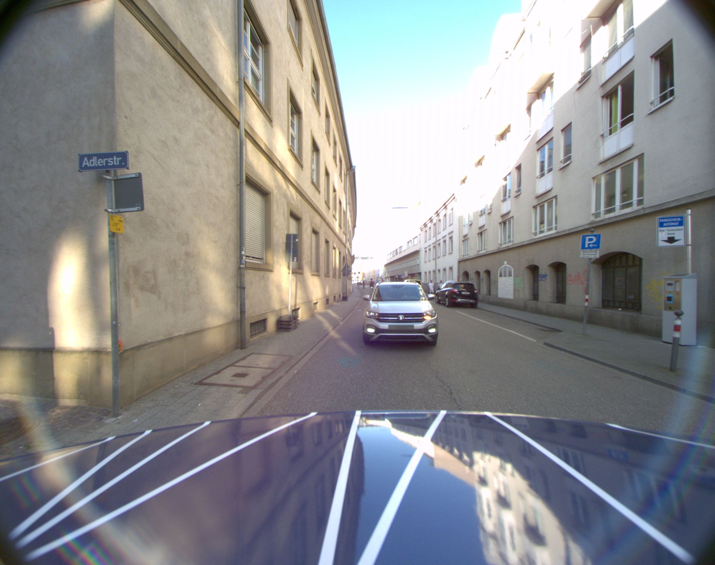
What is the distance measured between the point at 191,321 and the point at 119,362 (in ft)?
3.99

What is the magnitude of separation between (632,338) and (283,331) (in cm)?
1017

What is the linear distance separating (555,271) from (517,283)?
100 inches

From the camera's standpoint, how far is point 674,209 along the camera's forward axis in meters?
6.20

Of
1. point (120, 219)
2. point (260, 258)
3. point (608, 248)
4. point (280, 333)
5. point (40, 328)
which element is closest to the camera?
point (120, 219)

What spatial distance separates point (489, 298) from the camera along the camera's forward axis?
17.0 meters

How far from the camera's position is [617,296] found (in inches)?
328

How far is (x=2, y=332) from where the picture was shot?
312cm

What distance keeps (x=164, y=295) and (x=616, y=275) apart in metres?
13.9

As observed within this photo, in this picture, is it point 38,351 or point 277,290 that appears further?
point 277,290

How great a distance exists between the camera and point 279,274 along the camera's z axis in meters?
7.91

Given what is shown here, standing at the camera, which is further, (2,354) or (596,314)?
(596,314)

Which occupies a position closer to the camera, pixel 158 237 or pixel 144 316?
pixel 144 316

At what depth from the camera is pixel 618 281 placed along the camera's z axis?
836cm

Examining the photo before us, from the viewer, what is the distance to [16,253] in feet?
10.0

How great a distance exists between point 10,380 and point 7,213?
2.03m

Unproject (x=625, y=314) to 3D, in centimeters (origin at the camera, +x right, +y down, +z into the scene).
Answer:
(859, 95, 810)

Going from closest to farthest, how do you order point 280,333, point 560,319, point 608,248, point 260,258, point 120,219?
point 120,219 < point 260,258 < point 280,333 < point 608,248 < point 560,319

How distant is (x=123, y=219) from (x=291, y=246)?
5080mm

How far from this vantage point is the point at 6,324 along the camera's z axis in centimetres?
312

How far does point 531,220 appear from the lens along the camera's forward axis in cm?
1242

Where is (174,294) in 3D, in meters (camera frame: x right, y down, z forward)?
(-2.84, 0.14, 3.87)

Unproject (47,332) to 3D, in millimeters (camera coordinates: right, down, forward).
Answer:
(-3765, 574, 3035)
